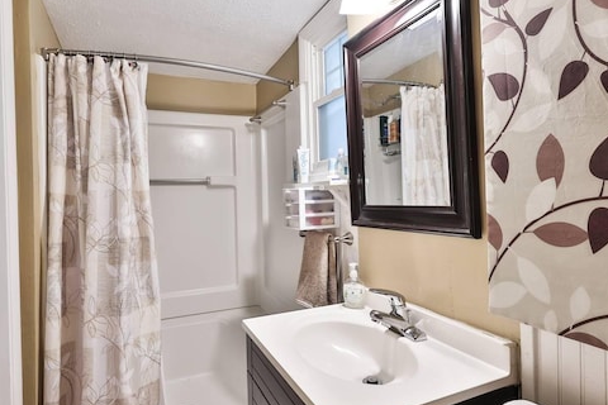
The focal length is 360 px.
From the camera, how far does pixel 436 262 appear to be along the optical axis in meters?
1.10

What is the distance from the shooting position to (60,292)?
56.4 inches

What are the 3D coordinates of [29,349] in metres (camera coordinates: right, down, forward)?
(-1.05, 0.57, 1.33)

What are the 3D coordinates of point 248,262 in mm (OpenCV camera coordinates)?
(-425, 461, 2728)

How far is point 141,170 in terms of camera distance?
162cm

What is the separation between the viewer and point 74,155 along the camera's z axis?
1.55 m

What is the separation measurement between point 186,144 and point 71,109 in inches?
40.0

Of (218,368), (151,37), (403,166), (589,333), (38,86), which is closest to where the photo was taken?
(589,333)

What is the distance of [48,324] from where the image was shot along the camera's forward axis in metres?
1.39

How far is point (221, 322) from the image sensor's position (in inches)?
99.9

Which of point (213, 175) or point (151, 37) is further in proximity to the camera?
point (213, 175)

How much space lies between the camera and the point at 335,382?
83 centimetres

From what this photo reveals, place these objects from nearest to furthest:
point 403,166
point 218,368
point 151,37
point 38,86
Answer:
point 403,166, point 38,86, point 151,37, point 218,368

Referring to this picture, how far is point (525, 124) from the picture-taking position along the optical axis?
76 centimetres

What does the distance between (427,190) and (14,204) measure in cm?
142

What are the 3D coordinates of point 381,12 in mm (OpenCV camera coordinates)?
(272, -669, 1268)

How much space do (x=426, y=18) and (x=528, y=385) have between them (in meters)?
1.00

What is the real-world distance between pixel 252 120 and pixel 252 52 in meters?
0.59

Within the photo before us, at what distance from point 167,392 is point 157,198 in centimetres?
129

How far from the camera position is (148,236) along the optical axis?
64.4 inches

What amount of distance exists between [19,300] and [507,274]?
5.21 feet

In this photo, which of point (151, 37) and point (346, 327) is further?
point (151, 37)

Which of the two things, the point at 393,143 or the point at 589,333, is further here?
the point at 393,143
